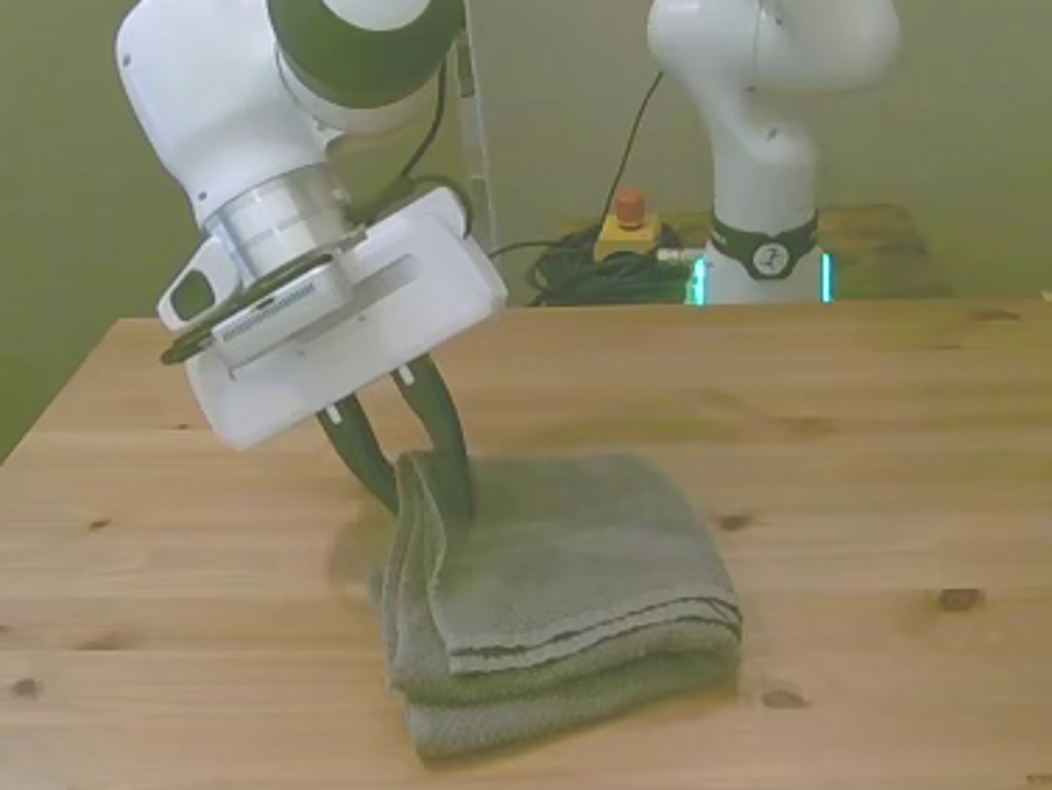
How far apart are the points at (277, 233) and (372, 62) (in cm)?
11.6
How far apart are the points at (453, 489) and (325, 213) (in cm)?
17.8
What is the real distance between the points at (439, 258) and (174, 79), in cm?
17.4
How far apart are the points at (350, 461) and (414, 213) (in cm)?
15.8
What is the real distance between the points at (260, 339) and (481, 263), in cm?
14.2
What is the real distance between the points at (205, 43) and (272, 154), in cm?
7.0
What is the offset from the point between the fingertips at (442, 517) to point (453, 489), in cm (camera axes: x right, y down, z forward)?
0.9, -1.9, -1.7
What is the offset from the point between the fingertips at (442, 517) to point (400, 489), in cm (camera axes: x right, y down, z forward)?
-2.6, -1.7, 0.3
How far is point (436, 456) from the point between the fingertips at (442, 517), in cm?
4.4
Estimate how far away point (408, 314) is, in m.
0.633
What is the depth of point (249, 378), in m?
0.659
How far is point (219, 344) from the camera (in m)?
0.656
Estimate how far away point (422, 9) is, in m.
0.560
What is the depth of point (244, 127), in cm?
61.2
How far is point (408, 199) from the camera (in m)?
0.635
